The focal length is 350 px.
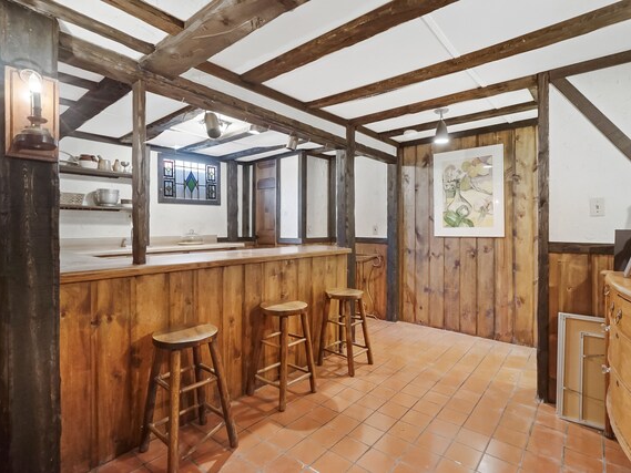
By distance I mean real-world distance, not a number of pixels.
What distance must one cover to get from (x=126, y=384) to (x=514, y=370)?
9.94 feet

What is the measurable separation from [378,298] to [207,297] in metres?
3.00

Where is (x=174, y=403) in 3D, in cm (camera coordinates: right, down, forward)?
(-71, 85, 179)

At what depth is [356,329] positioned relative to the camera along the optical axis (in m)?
4.33

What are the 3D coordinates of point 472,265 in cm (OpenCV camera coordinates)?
(186, 34, 400)

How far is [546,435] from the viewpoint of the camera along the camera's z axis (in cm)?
204

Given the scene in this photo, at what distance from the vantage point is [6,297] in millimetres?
1552

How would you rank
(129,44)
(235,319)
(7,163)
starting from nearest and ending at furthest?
(7,163)
(129,44)
(235,319)

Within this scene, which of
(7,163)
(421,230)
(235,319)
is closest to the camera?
(7,163)

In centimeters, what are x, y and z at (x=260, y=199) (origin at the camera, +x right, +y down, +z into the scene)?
(-97, -64, 616)

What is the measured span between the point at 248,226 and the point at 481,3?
5.10 m

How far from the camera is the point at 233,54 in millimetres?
2418

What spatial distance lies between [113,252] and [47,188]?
112 inches

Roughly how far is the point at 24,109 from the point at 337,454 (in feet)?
7.47

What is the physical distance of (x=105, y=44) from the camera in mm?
2157

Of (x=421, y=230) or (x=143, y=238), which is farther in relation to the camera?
(x=421, y=230)

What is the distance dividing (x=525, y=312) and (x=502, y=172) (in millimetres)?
1560

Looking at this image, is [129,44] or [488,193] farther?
[488,193]

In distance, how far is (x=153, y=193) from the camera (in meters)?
5.25

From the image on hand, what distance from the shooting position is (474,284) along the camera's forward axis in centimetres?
400

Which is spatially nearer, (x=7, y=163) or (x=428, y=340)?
(x=7, y=163)

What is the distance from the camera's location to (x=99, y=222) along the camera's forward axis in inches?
185

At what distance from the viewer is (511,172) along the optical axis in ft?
12.1
